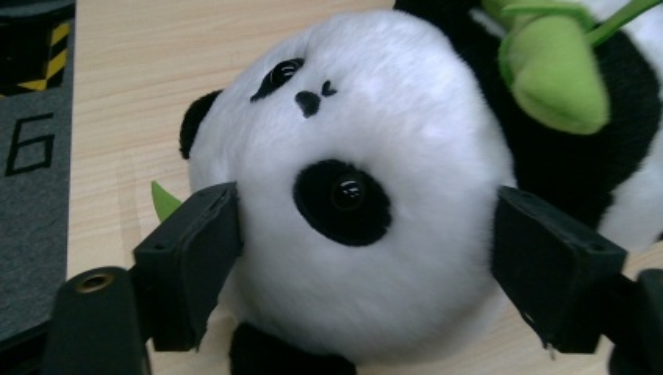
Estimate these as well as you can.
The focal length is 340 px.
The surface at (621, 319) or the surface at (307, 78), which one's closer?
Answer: surface at (621, 319)
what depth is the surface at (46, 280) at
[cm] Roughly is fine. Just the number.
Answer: 82
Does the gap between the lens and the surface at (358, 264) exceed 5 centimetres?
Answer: yep
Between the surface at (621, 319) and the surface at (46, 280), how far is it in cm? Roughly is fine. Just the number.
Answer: 108
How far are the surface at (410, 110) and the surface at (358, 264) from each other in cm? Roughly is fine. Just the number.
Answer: 4
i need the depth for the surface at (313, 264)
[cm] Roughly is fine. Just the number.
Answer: 9
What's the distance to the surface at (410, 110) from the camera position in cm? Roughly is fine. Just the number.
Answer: 9
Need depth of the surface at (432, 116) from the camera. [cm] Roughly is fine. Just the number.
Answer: 9
